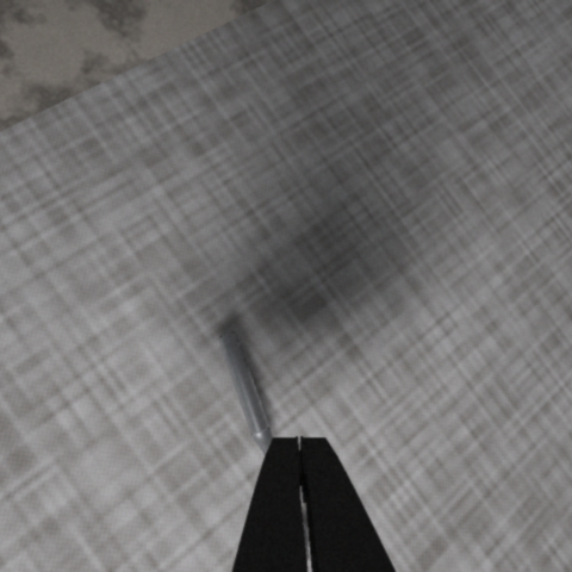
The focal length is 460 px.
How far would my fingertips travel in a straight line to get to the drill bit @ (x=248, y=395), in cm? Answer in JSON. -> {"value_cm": 3.7}
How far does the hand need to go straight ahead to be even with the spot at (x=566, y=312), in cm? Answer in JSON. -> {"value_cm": 8.9}
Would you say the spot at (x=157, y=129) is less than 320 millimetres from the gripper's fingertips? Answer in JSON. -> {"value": true}
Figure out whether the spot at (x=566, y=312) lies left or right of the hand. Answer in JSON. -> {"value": "right"}
